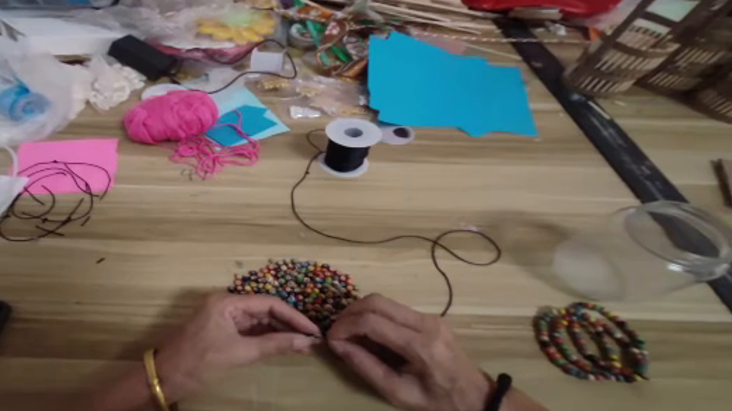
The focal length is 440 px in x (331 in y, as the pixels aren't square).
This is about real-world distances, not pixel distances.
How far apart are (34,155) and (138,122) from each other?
0.448ft

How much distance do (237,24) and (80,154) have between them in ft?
1.138

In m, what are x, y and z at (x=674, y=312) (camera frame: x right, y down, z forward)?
(0.261, 0.122, 0.480)

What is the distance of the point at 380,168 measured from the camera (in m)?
0.530

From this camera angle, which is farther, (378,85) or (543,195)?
(378,85)

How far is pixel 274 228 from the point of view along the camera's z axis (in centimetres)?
44.0

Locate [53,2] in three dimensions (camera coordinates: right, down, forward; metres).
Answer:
(-0.455, -0.399, 0.526)

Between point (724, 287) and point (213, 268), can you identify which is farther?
point (724, 287)

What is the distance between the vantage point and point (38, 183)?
16.11 inches

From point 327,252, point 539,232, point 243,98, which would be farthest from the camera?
point 243,98

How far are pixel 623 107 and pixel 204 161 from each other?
0.589 meters

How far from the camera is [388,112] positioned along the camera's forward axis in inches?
23.55

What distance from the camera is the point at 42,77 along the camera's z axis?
0.447 meters

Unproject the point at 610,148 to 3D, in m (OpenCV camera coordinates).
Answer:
(0.293, -0.097, 0.637)

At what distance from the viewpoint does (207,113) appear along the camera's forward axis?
47.6cm

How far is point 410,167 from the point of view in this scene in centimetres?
54.2

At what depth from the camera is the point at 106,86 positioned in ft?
1.648

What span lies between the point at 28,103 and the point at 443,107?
0.538 metres

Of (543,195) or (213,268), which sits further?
(543,195)

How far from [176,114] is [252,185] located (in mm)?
138

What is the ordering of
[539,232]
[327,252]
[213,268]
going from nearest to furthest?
[213,268]
[327,252]
[539,232]

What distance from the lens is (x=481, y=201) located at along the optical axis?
1.711 ft

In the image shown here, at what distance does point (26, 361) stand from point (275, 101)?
1.552 ft
